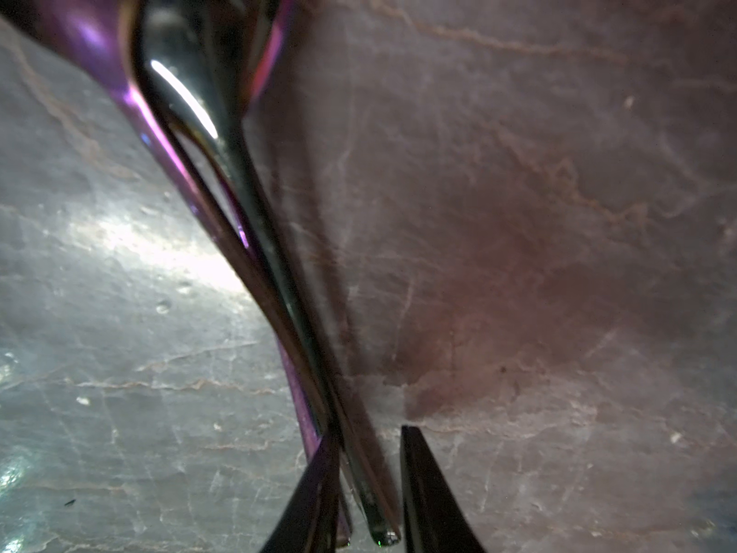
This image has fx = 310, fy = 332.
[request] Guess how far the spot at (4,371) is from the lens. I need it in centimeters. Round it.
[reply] 9 cm
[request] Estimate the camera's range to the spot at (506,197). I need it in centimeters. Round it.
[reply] 7 cm
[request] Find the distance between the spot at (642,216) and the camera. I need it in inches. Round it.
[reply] 3 in
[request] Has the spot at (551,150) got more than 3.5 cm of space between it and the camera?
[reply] Yes
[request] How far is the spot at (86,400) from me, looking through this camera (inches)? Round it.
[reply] 4 in
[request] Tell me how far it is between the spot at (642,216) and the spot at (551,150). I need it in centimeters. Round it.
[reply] 3 cm
